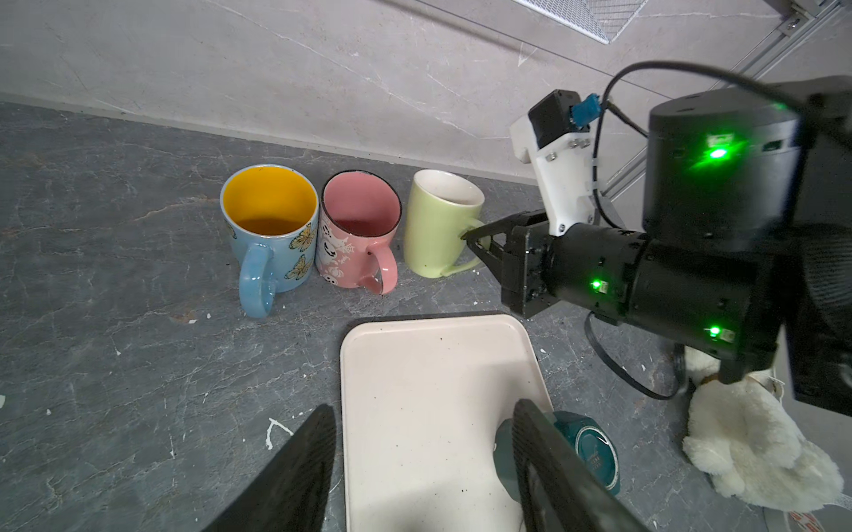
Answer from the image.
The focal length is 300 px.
TCP to the handle at (255, 272) along tool axis:
0.16 m
depth at the pink mug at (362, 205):
0.37 m
TCP lateral offset to the pink mug:
0.08 m left
end effector lateral offset to the handle at (255, 272):
0.15 m left
